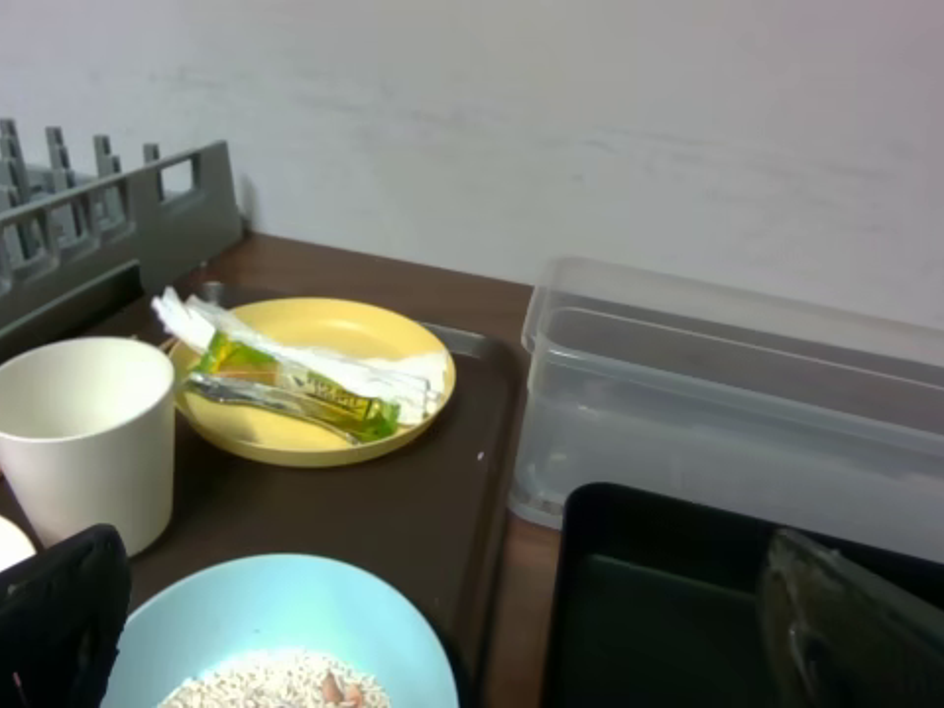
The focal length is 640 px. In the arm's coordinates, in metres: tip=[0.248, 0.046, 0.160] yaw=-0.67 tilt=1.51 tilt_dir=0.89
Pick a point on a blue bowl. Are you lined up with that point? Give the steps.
Blue bowl: pixel (284, 610)
Spot straight below the gripper: below the picture
Gap right in the picture: about -0.051 m
Gap up in the picture: about 0.104 m
Picture right, in the arm's axes = (cos(yaw), sin(yaw)) = (cos(-0.67), sin(-0.67)) = (0.784, -0.621)
Picture up, in the arm's axes = (-sin(yaw), cos(yaw)) = (0.621, 0.784)
Move = gap right * picture right + gap up * picture up = -0.051 * (0.784, -0.621) + 0.104 * (0.621, 0.784) = (0.025, 0.113) m
New position = tip + move = (0.248, 0.046) + (0.025, 0.113) = (0.273, 0.159) m
Distance to move = sqrt(0.025^2 + 0.113^2) = 0.116 m
Lined up (within 0.02 m)? 0.116 >= 0.02, so no
